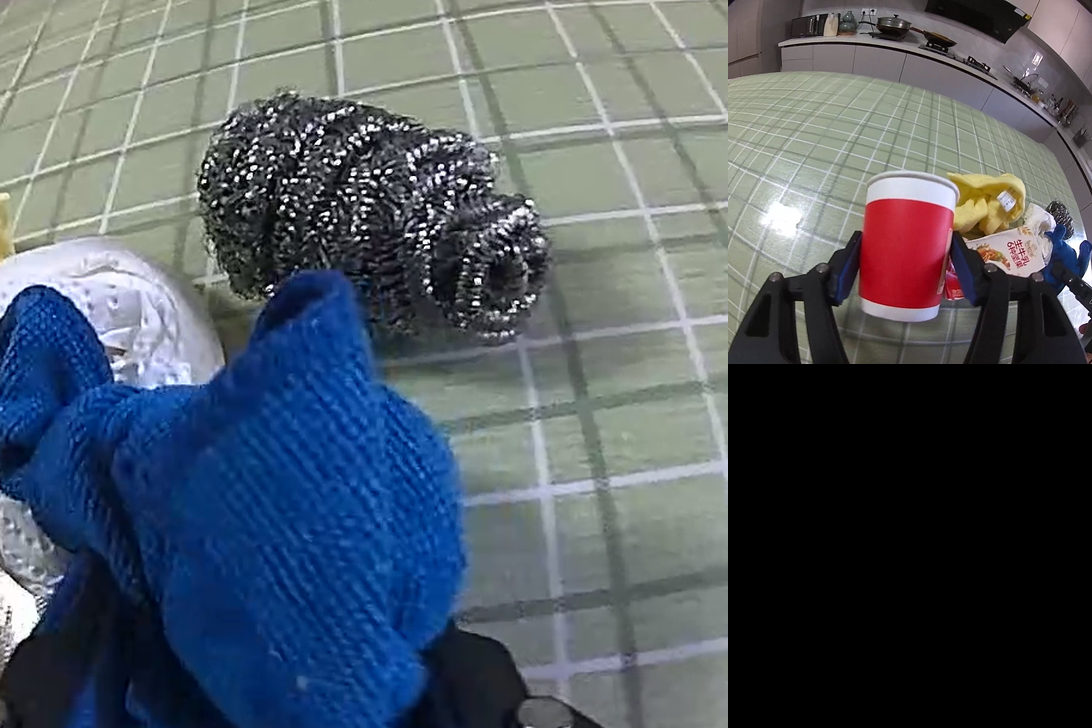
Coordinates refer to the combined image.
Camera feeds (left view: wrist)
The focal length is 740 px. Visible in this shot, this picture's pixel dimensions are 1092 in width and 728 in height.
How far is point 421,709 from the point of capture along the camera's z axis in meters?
0.086

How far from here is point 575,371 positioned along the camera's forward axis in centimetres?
14.7

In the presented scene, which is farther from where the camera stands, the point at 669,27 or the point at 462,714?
the point at 669,27

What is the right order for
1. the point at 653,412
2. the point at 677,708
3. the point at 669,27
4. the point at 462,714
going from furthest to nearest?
1. the point at 669,27
2. the point at 653,412
3. the point at 677,708
4. the point at 462,714

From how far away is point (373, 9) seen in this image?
243 millimetres

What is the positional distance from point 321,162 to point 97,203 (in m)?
0.105

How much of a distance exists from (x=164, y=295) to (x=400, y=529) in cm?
7.7

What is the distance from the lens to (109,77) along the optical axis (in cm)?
25.7

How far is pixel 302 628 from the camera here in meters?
0.081

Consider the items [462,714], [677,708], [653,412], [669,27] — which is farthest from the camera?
[669,27]

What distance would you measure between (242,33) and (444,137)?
15.3cm

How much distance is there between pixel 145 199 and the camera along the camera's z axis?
0.207 meters

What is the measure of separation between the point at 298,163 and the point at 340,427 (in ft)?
0.241

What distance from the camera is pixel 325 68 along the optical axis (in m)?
0.227

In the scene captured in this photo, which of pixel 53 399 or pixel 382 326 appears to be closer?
pixel 53 399

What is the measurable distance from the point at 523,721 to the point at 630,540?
0.189 feet

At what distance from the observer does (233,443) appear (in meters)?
0.082

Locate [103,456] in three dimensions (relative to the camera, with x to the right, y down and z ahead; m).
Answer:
(-0.036, 0.013, 0.098)

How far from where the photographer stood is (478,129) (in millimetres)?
194

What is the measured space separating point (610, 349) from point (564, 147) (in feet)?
0.210

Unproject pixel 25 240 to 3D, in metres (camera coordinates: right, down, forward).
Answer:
(-0.104, -0.039, 0.210)

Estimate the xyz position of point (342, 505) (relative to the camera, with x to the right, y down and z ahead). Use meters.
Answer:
(-0.002, 0.016, 0.081)

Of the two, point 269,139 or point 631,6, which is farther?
point 631,6
